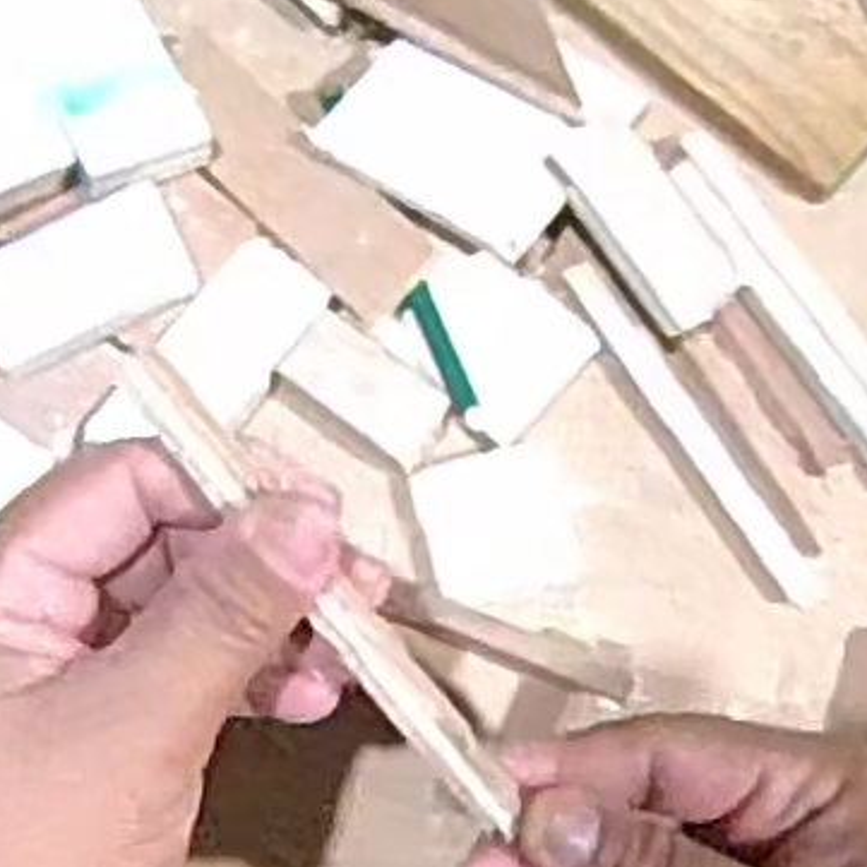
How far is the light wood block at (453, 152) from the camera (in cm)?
46.3
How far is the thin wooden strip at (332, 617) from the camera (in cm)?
29.5
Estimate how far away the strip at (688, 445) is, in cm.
46.1
